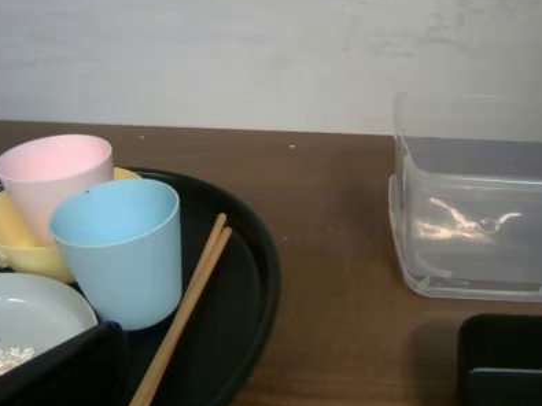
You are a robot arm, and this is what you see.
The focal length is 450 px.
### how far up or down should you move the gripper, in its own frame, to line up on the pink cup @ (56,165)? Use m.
It's 0.062 m down in the gripper's frame.

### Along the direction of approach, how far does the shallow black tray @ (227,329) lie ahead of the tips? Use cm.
It's 16.4 cm.

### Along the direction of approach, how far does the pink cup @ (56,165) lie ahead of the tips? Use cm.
It's 25.3 cm.

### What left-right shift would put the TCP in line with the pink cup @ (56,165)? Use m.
0.225 m to the left or so.

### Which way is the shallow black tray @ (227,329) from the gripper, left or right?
Pretty sure it's left.

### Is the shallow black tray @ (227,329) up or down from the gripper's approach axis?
Shift down.

